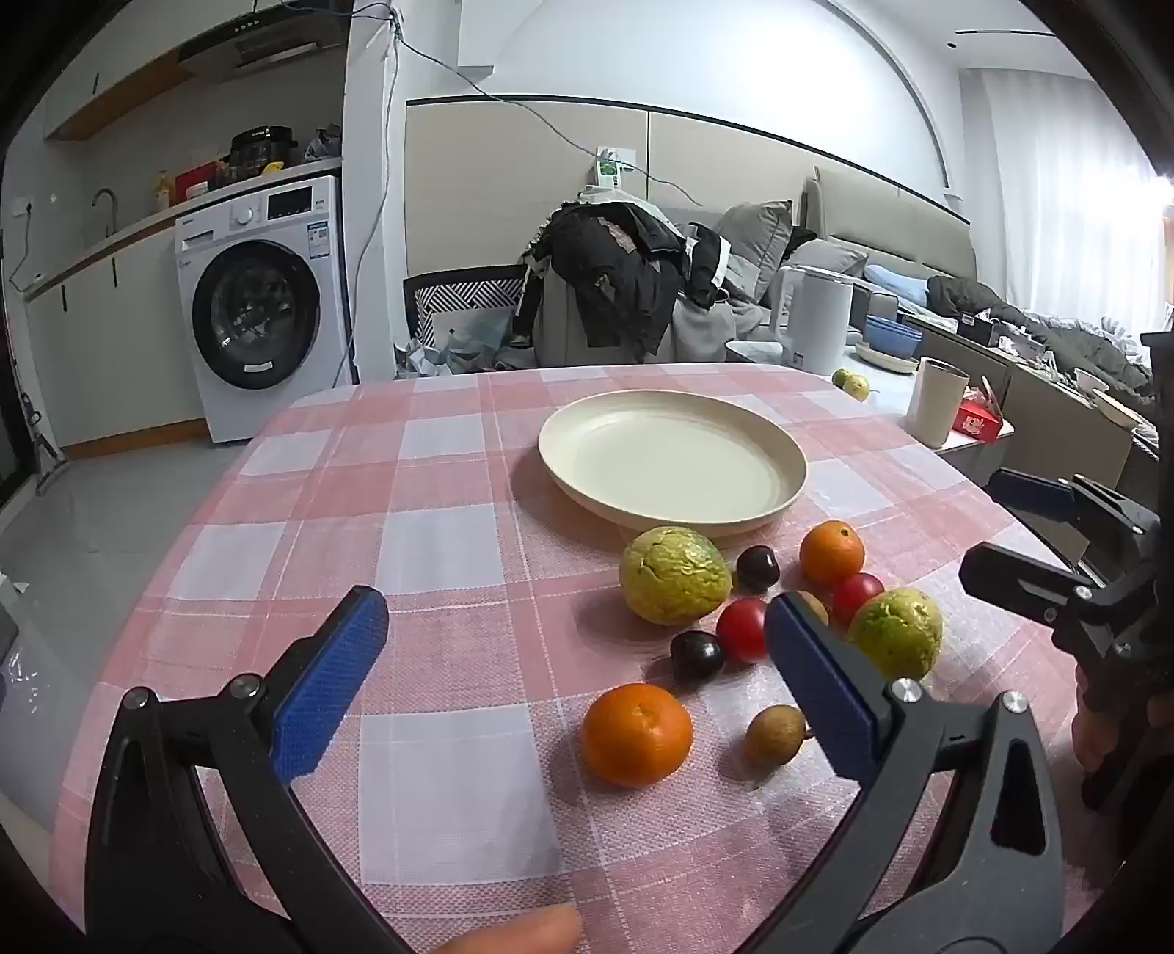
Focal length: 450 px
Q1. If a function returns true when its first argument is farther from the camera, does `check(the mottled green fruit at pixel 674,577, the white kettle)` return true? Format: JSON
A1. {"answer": "no"}

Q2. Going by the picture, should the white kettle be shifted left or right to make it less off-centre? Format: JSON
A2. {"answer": "left"}

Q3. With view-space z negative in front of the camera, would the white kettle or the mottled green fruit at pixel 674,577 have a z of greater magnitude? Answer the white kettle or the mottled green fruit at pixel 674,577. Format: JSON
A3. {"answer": "the white kettle"}

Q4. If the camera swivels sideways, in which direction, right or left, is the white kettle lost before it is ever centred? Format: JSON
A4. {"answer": "left"}

